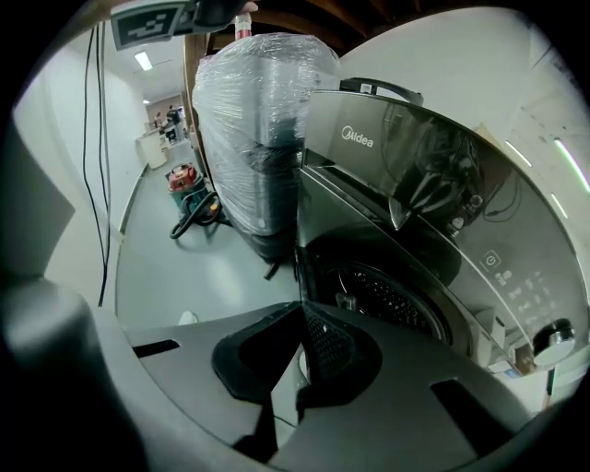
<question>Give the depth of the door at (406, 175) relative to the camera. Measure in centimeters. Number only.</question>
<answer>10.9</answer>
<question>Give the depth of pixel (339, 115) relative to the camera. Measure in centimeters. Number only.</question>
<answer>13.3</answer>
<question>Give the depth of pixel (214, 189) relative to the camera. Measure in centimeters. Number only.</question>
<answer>122.2</answer>
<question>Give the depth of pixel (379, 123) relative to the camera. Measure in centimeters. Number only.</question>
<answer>10.5</answer>
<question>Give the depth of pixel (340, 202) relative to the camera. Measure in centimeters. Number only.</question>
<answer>19.4</answer>
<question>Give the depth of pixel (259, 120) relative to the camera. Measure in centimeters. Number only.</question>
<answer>36.6</answer>
